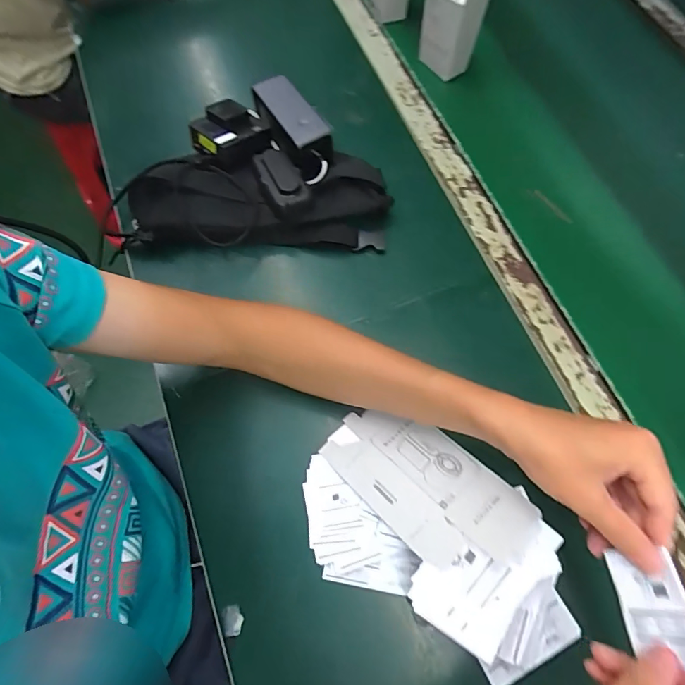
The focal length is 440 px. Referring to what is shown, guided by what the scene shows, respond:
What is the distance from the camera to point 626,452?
0.305 metres

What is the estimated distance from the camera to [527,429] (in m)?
0.321

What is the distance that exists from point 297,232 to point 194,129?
181mm

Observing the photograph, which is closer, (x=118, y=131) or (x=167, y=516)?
(x=167, y=516)

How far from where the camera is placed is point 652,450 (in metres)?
0.304

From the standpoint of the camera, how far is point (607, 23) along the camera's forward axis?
67.1 centimetres

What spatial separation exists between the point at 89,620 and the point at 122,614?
25 mm

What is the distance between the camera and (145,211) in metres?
0.497

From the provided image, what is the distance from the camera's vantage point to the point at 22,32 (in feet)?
2.569

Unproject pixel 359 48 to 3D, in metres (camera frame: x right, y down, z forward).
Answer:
(0.024, -0.425, 0.635)

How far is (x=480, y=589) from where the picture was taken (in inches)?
14.32

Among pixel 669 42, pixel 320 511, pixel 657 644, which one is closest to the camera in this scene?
pixel 657 644

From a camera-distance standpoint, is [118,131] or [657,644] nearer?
[657,644]

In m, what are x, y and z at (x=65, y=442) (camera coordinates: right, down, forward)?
(-0.195, 0.071, 0.309)

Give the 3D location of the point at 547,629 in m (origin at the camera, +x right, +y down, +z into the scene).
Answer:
(0.182, 0.255, 0.390)

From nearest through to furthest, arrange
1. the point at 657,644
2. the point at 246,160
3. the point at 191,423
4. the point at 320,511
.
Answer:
the point at 657,644 < the point at 320,511 < the point at 191,423 < the point at 246,160

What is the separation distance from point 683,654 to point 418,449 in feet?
0.734

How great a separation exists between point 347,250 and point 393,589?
36.1 cm

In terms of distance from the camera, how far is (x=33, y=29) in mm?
781

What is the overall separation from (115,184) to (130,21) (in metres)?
0.329

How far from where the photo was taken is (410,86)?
0.620 m

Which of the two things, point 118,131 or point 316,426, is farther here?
point 118,131

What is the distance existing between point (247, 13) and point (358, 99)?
272 millimetres
